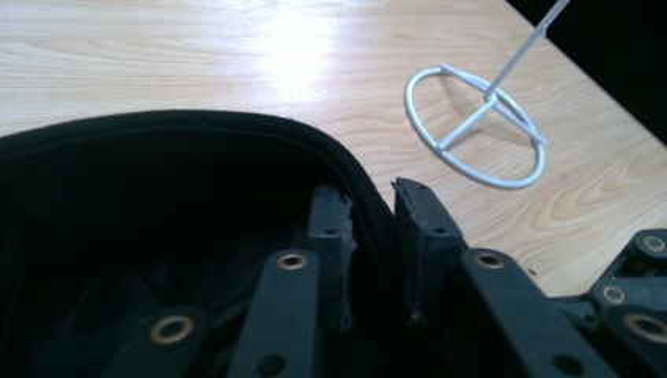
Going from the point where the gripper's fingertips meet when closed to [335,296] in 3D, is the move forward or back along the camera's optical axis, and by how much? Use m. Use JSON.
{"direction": "back", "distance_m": 0.035}

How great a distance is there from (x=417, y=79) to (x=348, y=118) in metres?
0.094

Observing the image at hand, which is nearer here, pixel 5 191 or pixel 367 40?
pixel 5 191

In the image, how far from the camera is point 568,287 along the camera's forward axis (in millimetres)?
228

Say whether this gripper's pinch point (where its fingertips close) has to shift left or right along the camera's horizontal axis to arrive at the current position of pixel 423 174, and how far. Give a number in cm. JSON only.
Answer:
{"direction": "right", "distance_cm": 5.5}

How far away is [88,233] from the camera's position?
12.0cm

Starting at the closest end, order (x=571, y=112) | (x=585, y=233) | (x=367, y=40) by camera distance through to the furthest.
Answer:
(x=585, y=233), (x=367, y=40), (x=571, y=112)

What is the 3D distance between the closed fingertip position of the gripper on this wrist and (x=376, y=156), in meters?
0.131

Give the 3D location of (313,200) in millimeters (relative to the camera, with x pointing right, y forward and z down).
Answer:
(-5, 94, 3)

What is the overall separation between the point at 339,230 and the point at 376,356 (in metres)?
0.036

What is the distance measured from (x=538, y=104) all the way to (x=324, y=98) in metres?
0.245

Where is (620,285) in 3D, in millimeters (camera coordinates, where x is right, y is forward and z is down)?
(71, 84, 24)

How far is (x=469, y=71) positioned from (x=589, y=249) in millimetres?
197

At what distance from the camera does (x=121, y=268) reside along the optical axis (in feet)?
0.438

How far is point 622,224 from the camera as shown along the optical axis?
0.285m

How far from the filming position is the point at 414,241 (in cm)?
8.1

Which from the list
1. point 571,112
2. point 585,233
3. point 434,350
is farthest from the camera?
point 571,112

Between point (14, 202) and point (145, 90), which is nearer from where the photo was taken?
point (14, 202)

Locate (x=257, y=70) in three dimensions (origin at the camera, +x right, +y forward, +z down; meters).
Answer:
(-0.056, 0.250, -0.087)

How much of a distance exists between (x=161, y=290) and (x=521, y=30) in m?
0.523

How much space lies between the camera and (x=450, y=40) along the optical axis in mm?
376

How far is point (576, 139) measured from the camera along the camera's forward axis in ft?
1.120

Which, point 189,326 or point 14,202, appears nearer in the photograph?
point 189,326

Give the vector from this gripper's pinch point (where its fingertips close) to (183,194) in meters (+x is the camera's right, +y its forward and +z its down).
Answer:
(-0.065, 0.012, -0.006)

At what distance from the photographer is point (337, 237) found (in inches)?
3.09

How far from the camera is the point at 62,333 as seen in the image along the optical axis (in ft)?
0.348

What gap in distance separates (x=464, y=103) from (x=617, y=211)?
0.161 meters
